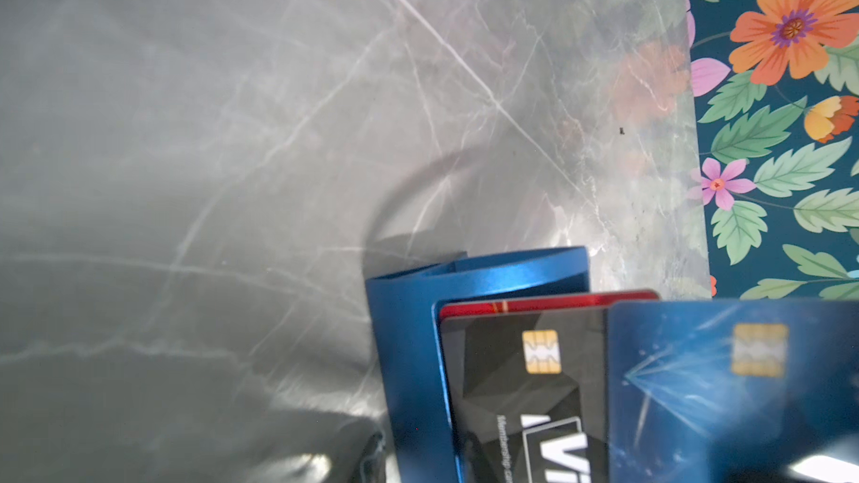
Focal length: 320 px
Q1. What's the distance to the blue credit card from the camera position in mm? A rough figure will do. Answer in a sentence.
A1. The camera is 65 millimetres from the blue credit card.

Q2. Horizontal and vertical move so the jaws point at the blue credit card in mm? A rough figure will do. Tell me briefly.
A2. 65 millimetres right and 38 millimetres up in the gripper's frame.

